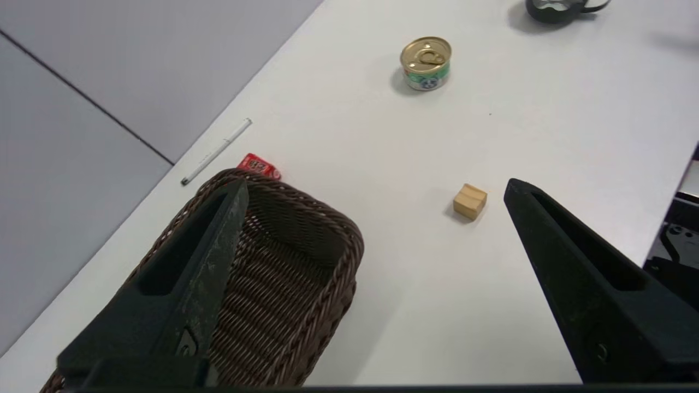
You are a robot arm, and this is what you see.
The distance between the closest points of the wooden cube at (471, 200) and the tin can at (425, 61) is 0.16 meters.
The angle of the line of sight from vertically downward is 31 degrees.
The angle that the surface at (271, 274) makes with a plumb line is 89 degrees.
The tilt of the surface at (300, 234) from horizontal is 73 degrees.
